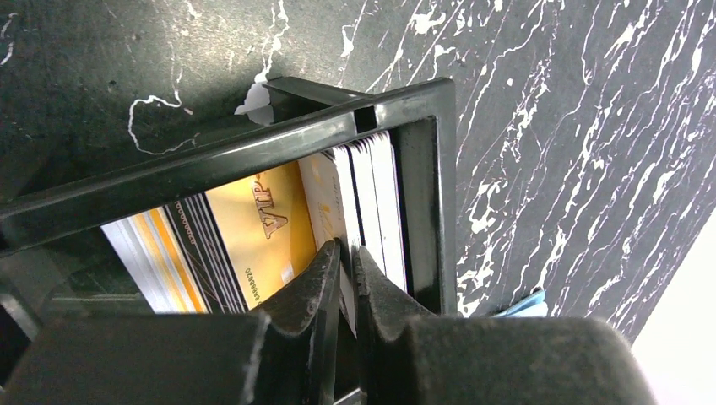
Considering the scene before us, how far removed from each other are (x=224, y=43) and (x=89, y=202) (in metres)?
0.10

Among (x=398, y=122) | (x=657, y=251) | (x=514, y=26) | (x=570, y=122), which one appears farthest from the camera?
(x=657, y=251)

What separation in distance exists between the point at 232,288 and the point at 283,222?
0.03 meters

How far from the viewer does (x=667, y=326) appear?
0.60 metres

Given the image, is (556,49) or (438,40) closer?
(438,40)

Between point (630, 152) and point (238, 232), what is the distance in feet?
1.28

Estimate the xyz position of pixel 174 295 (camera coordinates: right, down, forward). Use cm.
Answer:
(-6.5, 3.3, 13.4)

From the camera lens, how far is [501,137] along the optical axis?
0.25 m

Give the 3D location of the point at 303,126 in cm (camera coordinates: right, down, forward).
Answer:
(-1.3, -2.1, 9.6)

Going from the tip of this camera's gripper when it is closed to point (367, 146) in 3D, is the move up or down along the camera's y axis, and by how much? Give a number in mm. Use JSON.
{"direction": "up", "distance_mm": 39}

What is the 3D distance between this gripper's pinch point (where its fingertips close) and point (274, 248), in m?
0.03

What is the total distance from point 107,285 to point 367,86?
15.0 cm

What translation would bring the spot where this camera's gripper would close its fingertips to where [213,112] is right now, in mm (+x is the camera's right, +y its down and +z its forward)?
(-57, -58, 7)

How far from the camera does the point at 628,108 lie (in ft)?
1.06

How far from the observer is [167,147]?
14.2 cm

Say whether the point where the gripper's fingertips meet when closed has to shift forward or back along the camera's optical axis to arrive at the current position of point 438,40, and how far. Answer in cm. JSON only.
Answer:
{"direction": "forward", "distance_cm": 5.0}

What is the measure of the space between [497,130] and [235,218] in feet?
0.62

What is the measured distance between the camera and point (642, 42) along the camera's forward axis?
29.8cm

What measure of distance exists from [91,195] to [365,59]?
0.14 meters

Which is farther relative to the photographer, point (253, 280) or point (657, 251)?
point (657, 251)

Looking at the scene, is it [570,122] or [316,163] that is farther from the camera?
[570,122]

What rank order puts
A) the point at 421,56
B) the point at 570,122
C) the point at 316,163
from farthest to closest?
the point at 570,122 > the point at 421,56 > the point at 316,163

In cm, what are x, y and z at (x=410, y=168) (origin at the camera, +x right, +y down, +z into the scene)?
(2.2, -1.4, 13.5)

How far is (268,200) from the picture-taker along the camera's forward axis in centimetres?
14.7

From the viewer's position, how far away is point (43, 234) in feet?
0.25

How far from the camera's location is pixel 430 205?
0.14 m

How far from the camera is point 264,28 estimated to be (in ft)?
0.51
